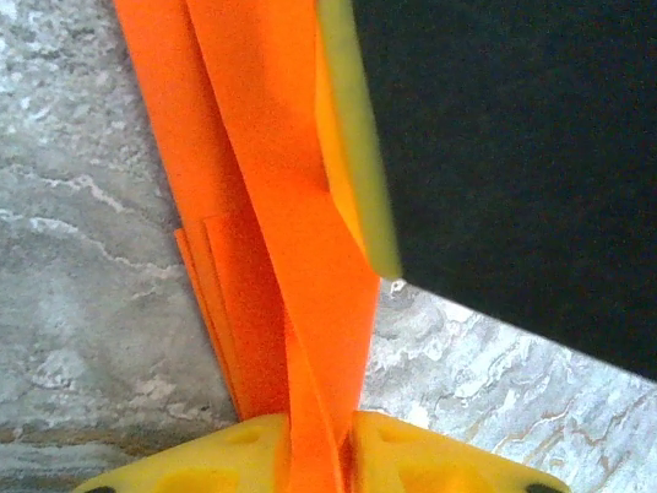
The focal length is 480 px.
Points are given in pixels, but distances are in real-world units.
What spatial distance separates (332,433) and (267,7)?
7.8 cm

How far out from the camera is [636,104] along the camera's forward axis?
3.6cm

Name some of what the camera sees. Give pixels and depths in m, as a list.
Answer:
- folded layers (281, 209): 0.084 m

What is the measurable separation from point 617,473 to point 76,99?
8.01 inches

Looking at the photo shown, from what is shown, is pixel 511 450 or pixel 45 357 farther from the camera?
pixel 511 450

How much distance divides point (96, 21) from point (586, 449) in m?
0.183

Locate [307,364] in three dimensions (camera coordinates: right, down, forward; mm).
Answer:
(-4, 23, 91)

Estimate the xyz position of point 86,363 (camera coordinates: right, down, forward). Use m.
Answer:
(-0.038, 0.019, 0.074)

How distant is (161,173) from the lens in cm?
8.2

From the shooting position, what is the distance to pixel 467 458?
7.1cm

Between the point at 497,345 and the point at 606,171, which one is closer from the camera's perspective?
the point at 606,171

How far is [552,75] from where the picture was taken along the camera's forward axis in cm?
3.9

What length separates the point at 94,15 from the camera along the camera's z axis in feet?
0.248

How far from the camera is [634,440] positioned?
0.181 metres

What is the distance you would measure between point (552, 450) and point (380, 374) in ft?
0.257

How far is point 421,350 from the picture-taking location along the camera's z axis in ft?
0.383

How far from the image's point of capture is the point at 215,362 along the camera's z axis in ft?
0.283

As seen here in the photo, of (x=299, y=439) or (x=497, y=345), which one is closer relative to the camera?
(x=299, y=439)
